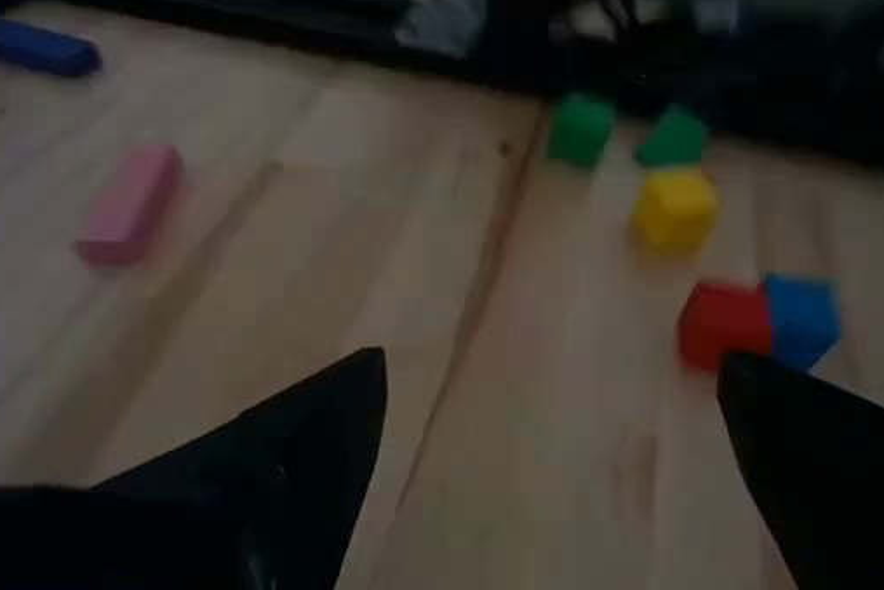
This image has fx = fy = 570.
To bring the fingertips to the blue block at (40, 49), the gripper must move 315 mm to the left, 73 mm up and 292 mm forward.
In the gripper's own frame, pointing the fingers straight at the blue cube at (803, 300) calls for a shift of 119 mm to the right and 37 mm down.
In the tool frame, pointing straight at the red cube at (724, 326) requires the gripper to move down.
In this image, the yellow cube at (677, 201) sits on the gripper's right.
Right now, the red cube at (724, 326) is 160 mm from the gripper tips.
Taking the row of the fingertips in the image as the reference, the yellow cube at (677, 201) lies above it.
